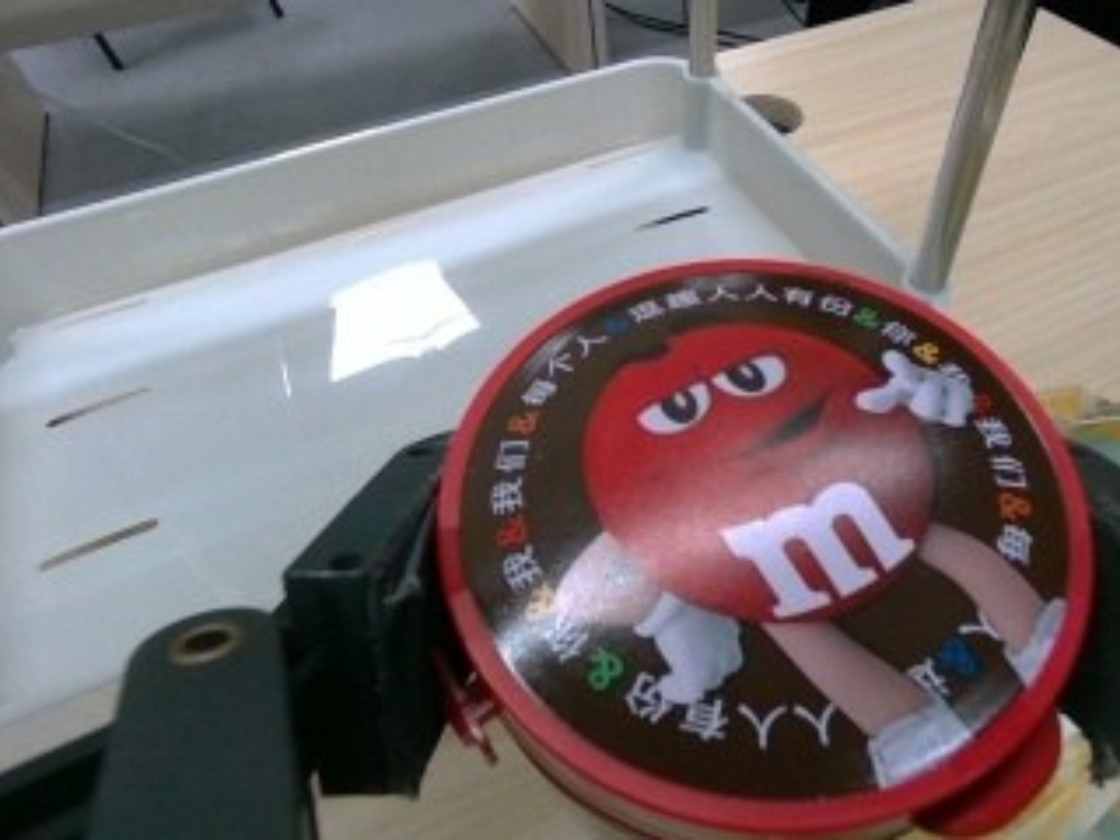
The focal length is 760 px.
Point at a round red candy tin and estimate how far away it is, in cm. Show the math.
Location: (764, 554)
Edges: (439, 547), (1086, 547)
Span in the image = 1086 - 439 = 647 px
Actual span ≈ 6.5 cm
Depth = focal length · actual span / span in the image = 760 · 6.5 / 647 = 7.6 cm
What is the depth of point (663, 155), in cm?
36.5
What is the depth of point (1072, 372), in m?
0.328
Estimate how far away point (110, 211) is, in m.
0.291
